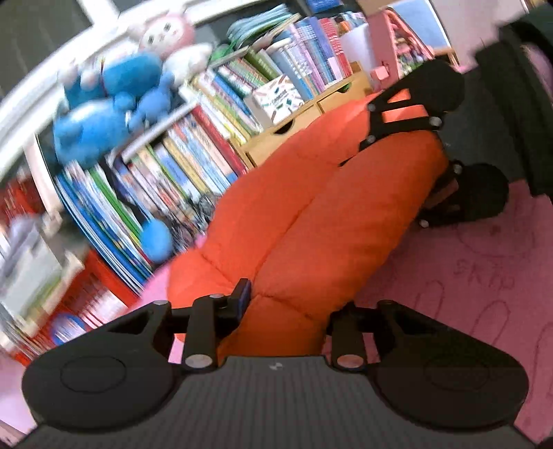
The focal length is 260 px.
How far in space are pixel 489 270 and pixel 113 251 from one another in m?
0.554

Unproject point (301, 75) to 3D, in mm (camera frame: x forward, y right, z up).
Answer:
(599, 66, 393)

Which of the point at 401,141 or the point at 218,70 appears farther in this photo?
the point at 218,70

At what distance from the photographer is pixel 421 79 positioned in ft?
0.471

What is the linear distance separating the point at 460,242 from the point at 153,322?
0.217 metres

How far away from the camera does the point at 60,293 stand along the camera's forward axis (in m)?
0.306

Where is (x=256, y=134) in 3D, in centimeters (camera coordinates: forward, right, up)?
(61.6, -5.0, 22.5)

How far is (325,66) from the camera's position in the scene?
0.650 metres

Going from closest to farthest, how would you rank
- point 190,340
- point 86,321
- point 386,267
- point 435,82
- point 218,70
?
point 190,340 < point 435,82 < point 386,267 < point 86,321 < point 218,70

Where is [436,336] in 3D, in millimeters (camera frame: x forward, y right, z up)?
(61, 48, -34)

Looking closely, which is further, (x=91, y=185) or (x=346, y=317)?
(x=91, y=185)

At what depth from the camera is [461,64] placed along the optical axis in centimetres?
51.6

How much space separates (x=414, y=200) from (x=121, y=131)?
0.532 meters

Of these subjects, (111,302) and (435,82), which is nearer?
(435,82)

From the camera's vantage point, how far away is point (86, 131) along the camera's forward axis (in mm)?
377

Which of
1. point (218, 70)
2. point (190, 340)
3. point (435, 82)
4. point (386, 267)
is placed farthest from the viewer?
point (218, 70)

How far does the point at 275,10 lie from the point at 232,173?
1.839 feet

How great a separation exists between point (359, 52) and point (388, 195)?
73.3 cm

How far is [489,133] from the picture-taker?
0.120 meters

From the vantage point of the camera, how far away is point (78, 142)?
0.373 m

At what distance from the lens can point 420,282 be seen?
0.562 ft

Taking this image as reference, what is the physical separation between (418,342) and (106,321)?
544 millimetres

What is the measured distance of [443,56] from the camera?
537mm
